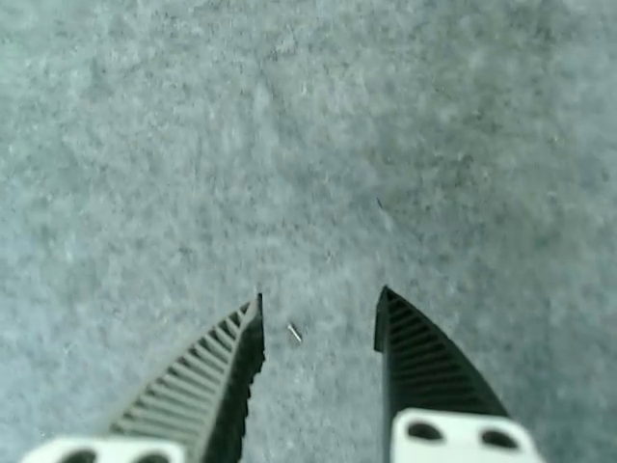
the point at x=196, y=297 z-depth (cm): 20.4
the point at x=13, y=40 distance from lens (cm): 20.1
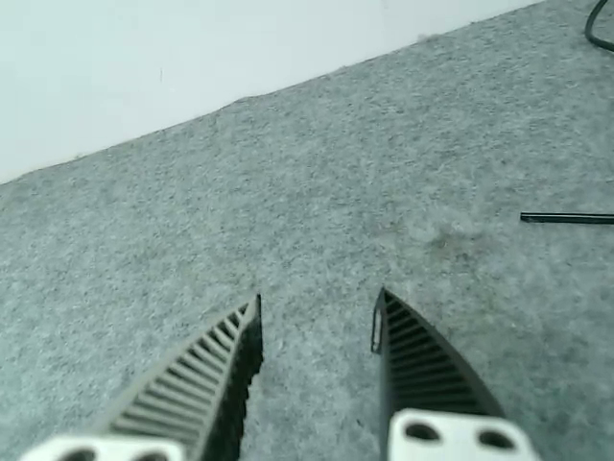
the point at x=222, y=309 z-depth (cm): 26.4
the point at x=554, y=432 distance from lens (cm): 16.8
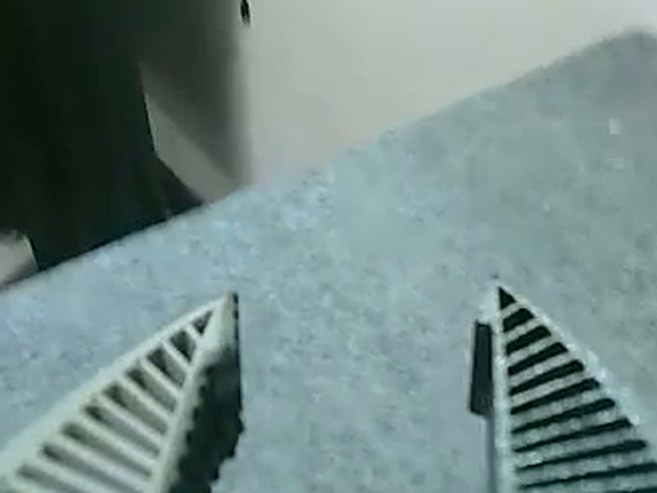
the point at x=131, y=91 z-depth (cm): 115.1
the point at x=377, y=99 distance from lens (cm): 93.4
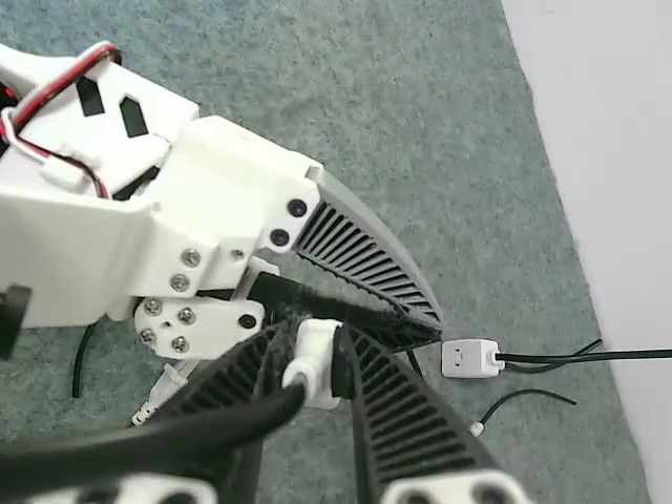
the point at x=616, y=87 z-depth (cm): 47.2
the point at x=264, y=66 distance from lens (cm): 39.3
